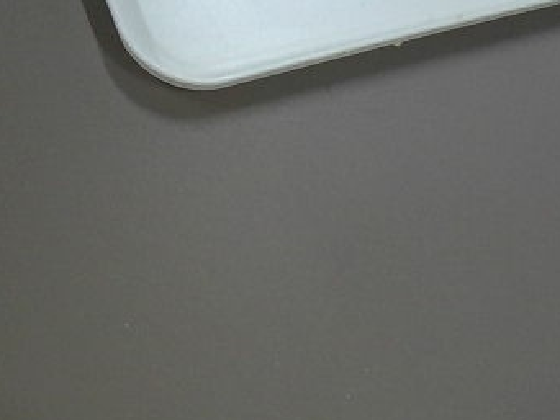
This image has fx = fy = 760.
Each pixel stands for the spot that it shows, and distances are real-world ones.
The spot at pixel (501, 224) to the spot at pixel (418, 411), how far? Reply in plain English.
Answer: Roughly 4 inches.
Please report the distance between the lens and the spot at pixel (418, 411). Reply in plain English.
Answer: 12 inches or so.
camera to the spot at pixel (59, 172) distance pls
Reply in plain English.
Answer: It's roughly 12 inches from the lens.
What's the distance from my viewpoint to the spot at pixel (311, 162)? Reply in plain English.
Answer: Roughly 13 inches from the viewpoint.
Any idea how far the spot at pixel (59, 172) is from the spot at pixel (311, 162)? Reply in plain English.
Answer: Just about 4 inches.
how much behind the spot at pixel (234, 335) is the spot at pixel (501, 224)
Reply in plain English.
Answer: Depth difference is 2 inches.
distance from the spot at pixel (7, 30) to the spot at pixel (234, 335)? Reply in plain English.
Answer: Estimated: 6 inches.
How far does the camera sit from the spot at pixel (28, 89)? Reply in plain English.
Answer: Depth: 12 inches.
